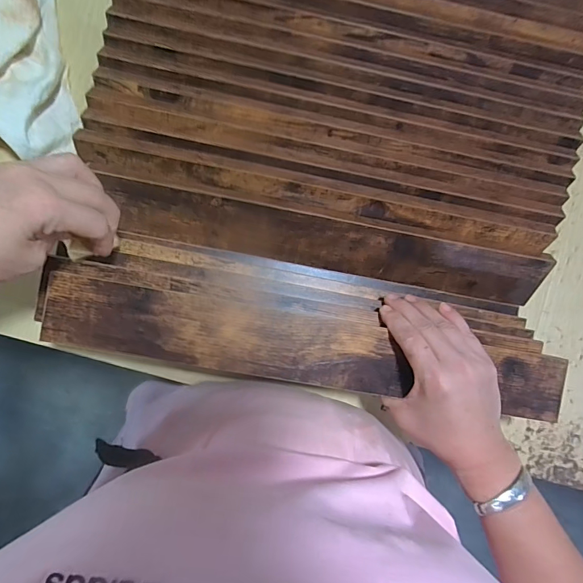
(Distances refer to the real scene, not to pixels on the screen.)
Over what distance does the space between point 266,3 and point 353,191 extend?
192 millimetres

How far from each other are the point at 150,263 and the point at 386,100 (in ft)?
0.90

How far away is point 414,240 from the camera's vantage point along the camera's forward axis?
38.0 cm

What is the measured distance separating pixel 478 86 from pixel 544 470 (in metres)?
0.42

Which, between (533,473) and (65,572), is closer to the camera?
(65,572)

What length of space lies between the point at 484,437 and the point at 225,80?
38.4 centimetres

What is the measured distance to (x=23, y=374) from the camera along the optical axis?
128.3 cm

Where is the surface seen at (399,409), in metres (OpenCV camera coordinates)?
(0.094, 0.103, 0.340)

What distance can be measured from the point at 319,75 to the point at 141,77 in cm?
16.3

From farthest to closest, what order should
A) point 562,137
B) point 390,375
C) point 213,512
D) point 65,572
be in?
point 562,137, point 390,375, point 213,512, point 65,572

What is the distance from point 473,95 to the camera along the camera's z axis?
14.86 inches

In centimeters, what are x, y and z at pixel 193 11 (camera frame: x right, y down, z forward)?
(-9.0, -25.8, 35.8)

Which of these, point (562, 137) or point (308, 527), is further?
point (562, 137)

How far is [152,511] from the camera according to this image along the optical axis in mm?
180

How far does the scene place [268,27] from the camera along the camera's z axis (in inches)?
14.27

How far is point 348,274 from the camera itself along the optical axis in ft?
1.34

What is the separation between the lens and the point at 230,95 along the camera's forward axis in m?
0.36

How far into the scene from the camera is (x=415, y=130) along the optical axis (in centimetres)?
37.2

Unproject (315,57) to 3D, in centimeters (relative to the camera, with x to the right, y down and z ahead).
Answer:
(2.3, -22.0, 36.5)

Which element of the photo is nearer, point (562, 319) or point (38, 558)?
point (38, 558)

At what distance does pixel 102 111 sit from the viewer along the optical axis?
0.35 metres

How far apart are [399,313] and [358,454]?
0.406 feet

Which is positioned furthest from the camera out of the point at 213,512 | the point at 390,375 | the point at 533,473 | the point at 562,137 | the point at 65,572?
the point at 533,473
